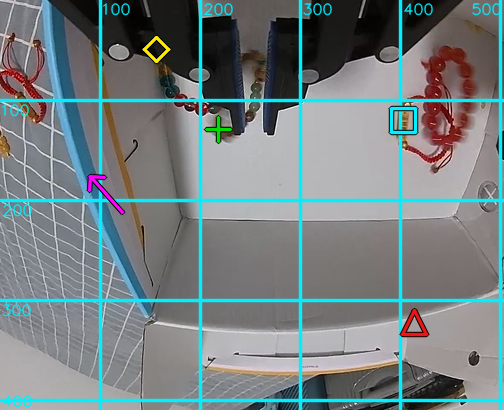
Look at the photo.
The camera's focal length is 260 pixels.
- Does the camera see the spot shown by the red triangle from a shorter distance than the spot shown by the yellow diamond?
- nope
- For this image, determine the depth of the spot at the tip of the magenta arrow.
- 99 mm
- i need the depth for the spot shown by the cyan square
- 185 mm
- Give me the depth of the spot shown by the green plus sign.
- 201 mm
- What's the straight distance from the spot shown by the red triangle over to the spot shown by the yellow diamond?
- 464 mm
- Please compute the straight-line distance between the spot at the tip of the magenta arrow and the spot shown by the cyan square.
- 225 mm
